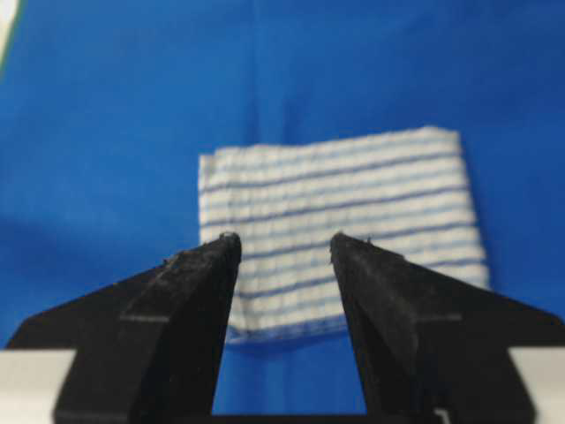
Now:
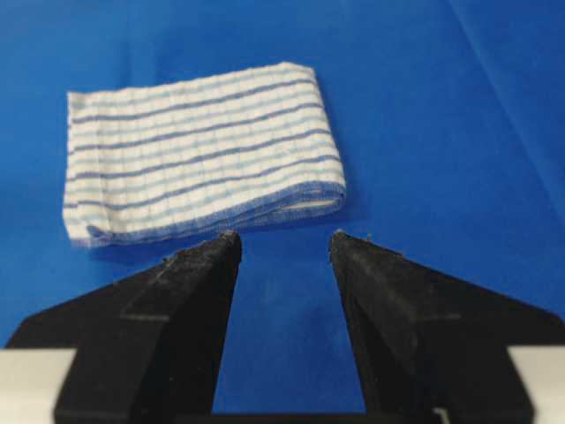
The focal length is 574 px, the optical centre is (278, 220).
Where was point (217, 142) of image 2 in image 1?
[351, 224]
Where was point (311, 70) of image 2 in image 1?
[454, 138]
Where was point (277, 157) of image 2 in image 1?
[415, 252]
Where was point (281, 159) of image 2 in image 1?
[419, 255]
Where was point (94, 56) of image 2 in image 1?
[222, 98]
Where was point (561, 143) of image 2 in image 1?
out of view
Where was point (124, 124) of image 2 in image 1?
[254, 192]
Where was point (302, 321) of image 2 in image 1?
out of view
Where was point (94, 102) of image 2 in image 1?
[225, 166]
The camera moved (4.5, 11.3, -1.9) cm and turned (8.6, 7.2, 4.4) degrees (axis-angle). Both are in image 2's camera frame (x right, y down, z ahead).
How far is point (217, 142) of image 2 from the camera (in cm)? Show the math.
In image 1: (351, 224)
Lens distortion: small
Corrected for the turn = (351, 224) rotated by (-8.6, -7.2, -4.4) degrees = (282, 308)
Disparity in y = 308 - 142 = 166 px
Pixels from centre = 308 - 220 = 88 px
Depth = (focal length * move down - pixels from centre * move ahead) / disparity = (574 * 11.3 - 88 * (-1.9)) / 166 = (6486.2 - (-167.2)) / 166 = 6653.4 / 166 = 40.1 cm
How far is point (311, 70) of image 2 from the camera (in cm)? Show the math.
In image 1: (454, 138)
Lens distortion: small
Corrected for the turn = (454, 138) rotated by (-8.6, -7.2, -4.4) degrees = (373, 216)
Disparity in y = 216 - 70 = 146 px
Pixels from centre = 216 - 220 = -4 px
Depth = (focal length * move down - pixels from centre * move ahead) / disparity = (574 * 11.3 - (-4) * (-1.9)) / 146 = (6486.2 - 7.6) / 146 = 6478.6 / 146 = 44.4 cm
